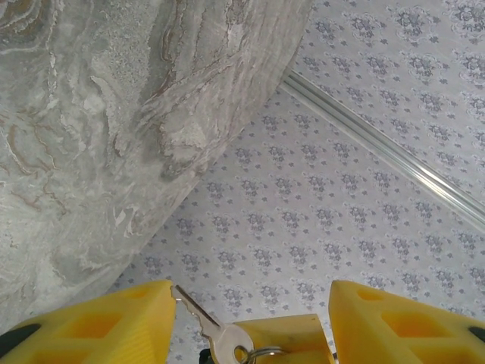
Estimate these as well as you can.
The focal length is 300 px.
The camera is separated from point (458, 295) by 72.4 cm.
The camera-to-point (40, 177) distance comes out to 23.6 cm.
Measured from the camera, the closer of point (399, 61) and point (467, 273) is point (399, 61).
